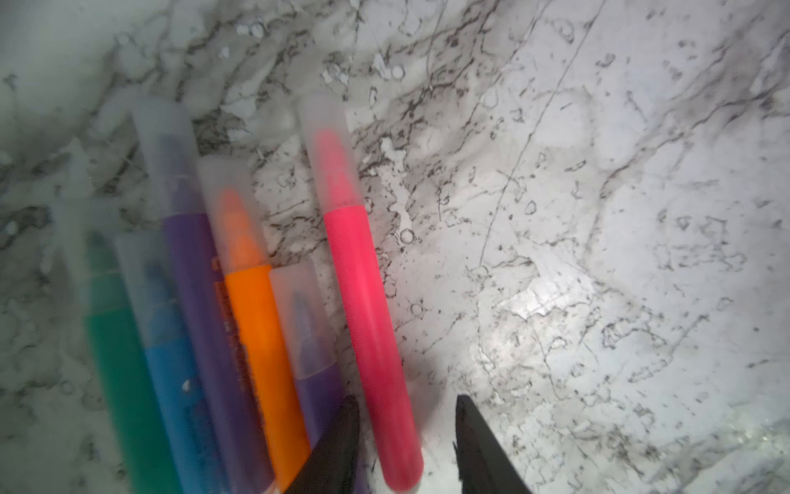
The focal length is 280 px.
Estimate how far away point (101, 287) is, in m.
0.097
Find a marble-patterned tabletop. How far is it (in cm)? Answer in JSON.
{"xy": [598, 213], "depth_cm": 10.6}
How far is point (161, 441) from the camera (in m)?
0.098
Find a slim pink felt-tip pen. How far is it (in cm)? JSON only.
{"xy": [367, 321], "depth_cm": 9.4}
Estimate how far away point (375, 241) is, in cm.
10.4
